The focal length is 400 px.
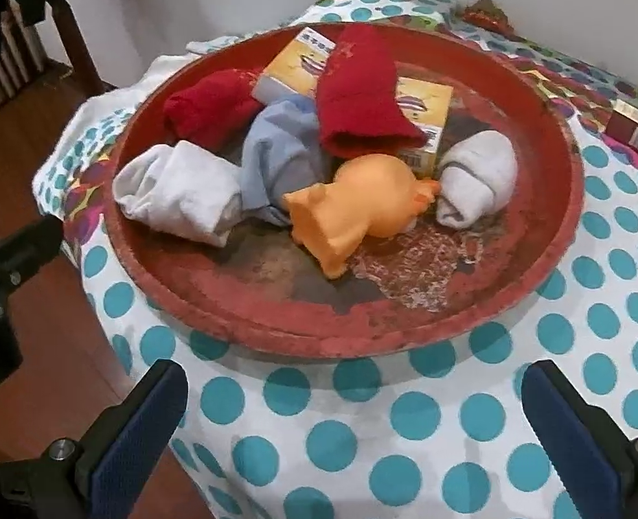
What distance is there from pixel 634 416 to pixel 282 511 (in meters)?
0.19

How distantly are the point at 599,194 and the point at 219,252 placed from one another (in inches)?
10.64

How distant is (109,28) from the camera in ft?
3.48

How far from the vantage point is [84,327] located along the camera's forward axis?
2.944 feet

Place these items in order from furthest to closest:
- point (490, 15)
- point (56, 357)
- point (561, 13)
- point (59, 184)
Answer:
point (56, 357) > point (59, 184) > point (490, 15) > point (561, 13)

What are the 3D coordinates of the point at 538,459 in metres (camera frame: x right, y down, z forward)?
(0.103, 0.098, 0.153)

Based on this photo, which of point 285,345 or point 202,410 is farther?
point 202,410

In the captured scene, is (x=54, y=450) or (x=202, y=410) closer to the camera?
(x=54, y=450)

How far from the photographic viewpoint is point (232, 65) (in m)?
0.33

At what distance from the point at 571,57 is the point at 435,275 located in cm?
36.3

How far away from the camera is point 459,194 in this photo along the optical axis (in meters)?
0.21

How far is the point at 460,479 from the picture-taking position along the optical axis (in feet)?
0.51

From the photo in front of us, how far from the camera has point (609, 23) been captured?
295 millimetres

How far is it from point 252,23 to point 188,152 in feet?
1.99

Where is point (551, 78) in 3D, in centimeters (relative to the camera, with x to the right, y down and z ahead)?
(23.6, -18.7, 32.8)

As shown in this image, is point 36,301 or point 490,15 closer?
point 490,15

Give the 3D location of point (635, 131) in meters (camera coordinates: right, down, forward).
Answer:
(0.271, -0.110, 0.250)

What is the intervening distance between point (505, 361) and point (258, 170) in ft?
0.55

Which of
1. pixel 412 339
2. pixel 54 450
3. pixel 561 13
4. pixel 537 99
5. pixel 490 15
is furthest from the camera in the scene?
pixel 490 15

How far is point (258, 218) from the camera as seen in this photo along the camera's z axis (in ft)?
0.76

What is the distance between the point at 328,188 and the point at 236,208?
58mm

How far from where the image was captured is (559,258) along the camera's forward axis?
17.1cm

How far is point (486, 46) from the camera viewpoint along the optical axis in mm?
363
